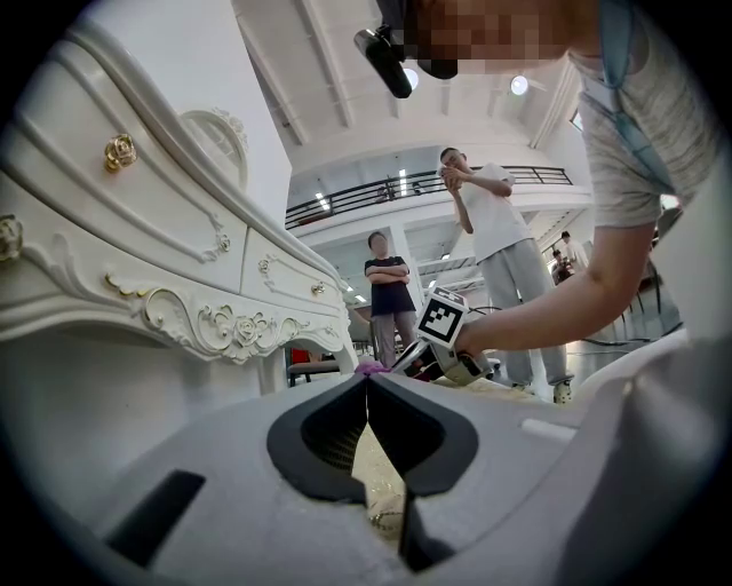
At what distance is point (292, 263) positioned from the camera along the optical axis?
0.353 m

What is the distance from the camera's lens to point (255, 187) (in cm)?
76.3

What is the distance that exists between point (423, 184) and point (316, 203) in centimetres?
240.3

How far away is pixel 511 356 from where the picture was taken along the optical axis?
0.804 m

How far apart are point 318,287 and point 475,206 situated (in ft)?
3.483

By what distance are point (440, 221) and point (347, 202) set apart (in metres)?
2.010

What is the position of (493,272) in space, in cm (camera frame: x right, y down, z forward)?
(70.1, -9.3, 82.5)

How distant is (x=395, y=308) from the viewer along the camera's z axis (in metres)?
1.344

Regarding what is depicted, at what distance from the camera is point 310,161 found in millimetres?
3679

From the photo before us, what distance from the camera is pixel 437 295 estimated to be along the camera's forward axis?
0.248m

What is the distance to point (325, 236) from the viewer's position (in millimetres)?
3131

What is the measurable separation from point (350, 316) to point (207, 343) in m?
1.076

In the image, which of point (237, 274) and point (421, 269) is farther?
point (421, 269)

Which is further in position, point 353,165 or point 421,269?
point 353,165

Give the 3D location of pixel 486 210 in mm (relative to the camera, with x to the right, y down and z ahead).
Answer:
(700, -464, 834)

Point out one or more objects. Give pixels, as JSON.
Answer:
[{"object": "seat fabric", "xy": [383, 482]}]

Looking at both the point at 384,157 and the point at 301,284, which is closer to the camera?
the point at 301,284

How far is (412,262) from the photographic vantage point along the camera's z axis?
260.8 cm
